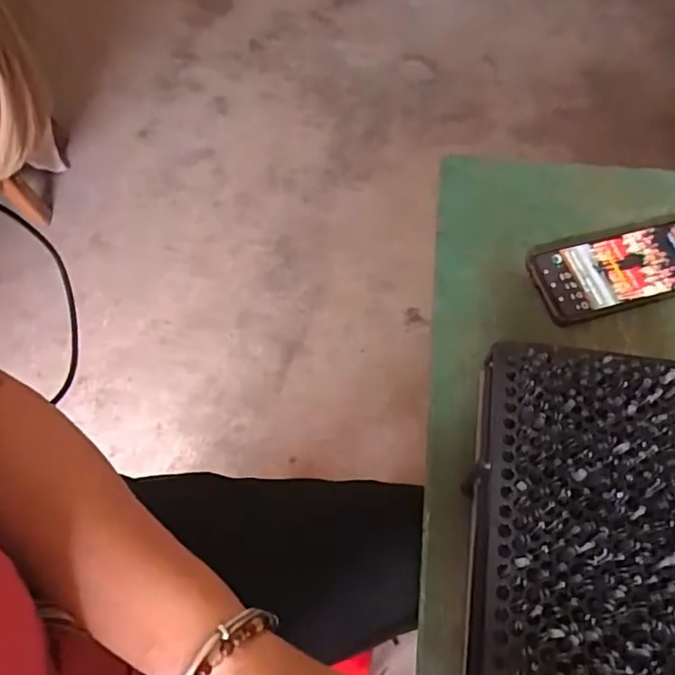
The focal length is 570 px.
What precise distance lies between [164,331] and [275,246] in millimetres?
306

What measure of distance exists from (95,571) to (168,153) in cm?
142.7

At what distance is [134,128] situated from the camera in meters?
1.540

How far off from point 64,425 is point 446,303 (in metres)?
0.305

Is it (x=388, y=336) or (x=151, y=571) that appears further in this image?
(x=388, y=336)

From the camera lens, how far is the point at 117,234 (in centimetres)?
137.5

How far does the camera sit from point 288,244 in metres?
1.311

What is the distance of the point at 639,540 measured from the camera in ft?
1.025

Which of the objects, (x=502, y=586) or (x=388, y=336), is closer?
(x=502, y=586)

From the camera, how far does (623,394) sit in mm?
363

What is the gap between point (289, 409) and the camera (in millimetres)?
1154

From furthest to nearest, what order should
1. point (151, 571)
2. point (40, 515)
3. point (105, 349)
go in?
point (105, 349), point (40, 515), point (151, 571)

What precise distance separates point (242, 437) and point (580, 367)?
0.826 m

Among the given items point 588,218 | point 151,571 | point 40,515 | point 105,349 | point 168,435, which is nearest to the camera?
point 151,571

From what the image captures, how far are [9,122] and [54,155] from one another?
0.230 meters

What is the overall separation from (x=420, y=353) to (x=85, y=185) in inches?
38.15

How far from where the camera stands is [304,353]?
120.7 centimetres

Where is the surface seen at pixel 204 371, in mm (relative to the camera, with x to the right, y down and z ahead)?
(-269, 73, 1190)

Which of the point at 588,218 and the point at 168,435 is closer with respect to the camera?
the point at 588,218

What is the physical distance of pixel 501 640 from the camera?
29.8 centimetres

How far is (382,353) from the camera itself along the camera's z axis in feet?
3.888

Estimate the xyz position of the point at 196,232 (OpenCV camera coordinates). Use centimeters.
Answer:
(-32.1, -23.6, 137.6)

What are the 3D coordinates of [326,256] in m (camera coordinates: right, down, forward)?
(-0.022, -0.180, 1.328)
